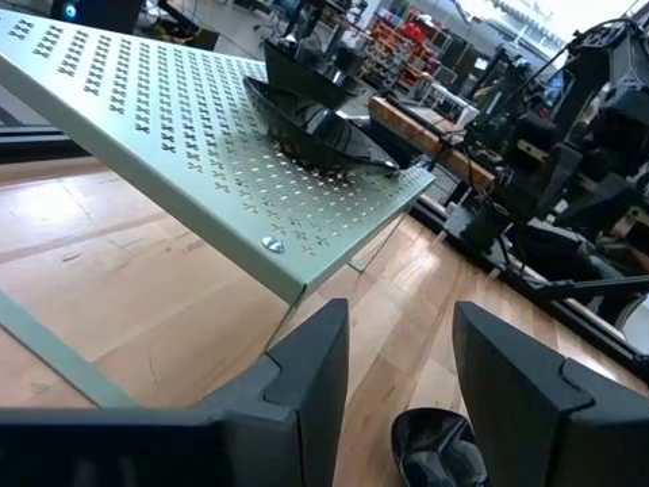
- Say the depth of the spot at pixel (x=390, y=245). (Unit: inches) Just the number.
= 25.3
- Estimate the real-world distance between the spot at pixel (x=583, y=165) and the spot at pixel (x=294, y=368). (Unit: inches) Just the number.
= 17.9
- what depth is the spot at pixel (x=465, y=66) at
(Unit: inches) Just the number.
= 133.4
- How far is the spot at pixel (x=521, y=23) located from the spot at pixel (x=465, y=66)? (Unit: inches) Just the number.
= 21.9
